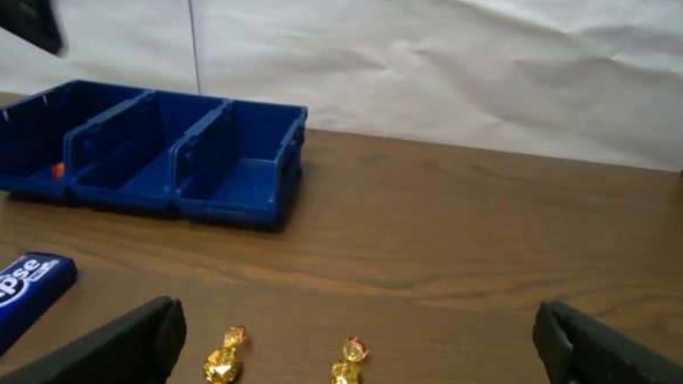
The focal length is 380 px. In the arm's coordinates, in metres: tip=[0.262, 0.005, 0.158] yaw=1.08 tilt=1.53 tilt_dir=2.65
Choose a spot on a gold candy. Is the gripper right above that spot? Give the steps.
Gold candy: at (222, 366)
Spot straight below the gripper: below the picture
Gap right in the picture ≈ -0.079 m
Gap up in the picture ≈ 0.078 m
Picture right, in the arm's axes = (cos(yaw), sin(yaw)) = (cos(1.08), sin(1.08)) = (0.471, 0.882)
Picture up, in the arm's axes = (-sin(yaw), cos(yaw)) = (-0.882, 0.471)
Move = gap right · picture right + gap up · picture up = -0.079 · (0.471, 0.882) + 0.078 · (-0.882, 0.471) = (-0.106, -0.033) m
New position = tip + move = (0.262, 0.005) + (-0.106, -0.033) = (0.156, -0.028) m
Length of the move = √((-0.106)² + (-0.033)²) = 0.111 m
Lined up (within 0.02 m)? 0.111 ≥ 0.02, so no
